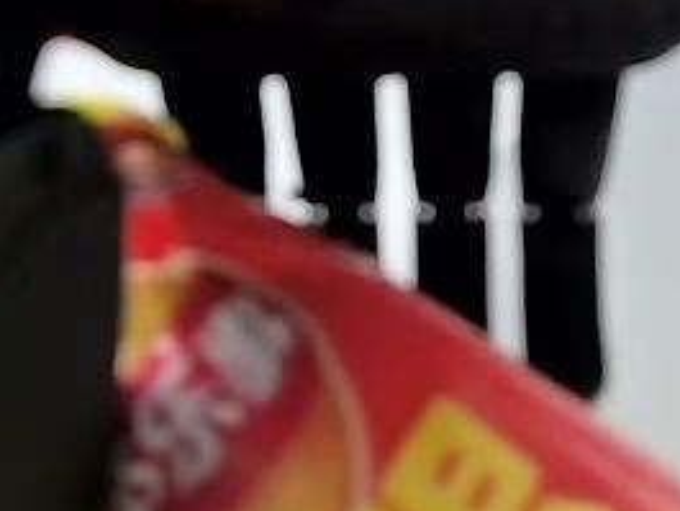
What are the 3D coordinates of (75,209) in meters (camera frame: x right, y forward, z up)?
(-0.023, 0.071, 0.004)

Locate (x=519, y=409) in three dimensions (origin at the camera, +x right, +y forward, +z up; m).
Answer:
(0.018, 0.076, -0.015)

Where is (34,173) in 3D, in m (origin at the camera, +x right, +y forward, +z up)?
(-0.024, 0.067, 0.007)

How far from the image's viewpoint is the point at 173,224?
0.290 ft

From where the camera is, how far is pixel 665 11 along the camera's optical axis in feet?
0.20

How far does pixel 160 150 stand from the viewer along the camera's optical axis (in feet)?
0.31

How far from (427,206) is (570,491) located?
0.151 ft

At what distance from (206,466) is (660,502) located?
0.04 metres

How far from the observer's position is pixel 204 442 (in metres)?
0.08

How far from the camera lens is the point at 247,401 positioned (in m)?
0.08

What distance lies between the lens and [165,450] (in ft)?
0.28

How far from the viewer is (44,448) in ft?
0.25

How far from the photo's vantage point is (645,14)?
0.200 ft

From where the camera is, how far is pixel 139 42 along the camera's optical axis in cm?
6.9
